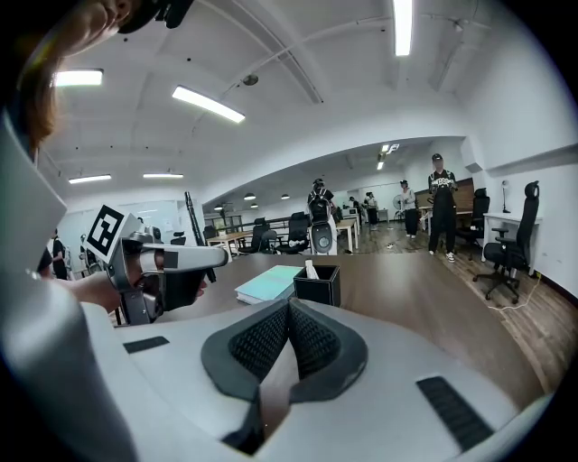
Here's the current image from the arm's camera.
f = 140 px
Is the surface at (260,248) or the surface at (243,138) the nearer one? the surface at (260,248)
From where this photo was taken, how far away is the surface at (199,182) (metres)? around 4.89 meters
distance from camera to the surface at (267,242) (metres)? around 2.85 meters
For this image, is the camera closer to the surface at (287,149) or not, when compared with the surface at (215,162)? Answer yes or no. yes
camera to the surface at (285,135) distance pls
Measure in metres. around 2.81 meters
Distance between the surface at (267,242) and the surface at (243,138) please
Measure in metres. around 3.04 meters
